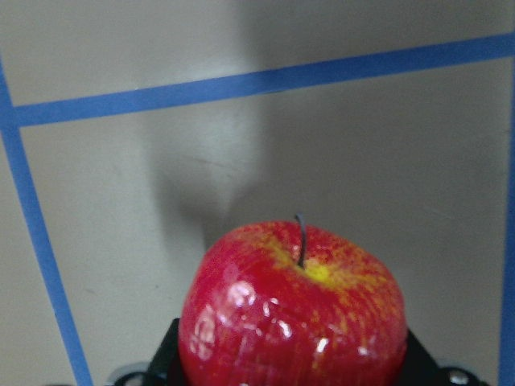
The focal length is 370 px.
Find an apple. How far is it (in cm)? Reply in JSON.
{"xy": [290, 305], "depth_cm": 11.8}
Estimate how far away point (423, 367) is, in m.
0.113
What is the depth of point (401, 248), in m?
0.187
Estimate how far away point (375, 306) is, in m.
0.128
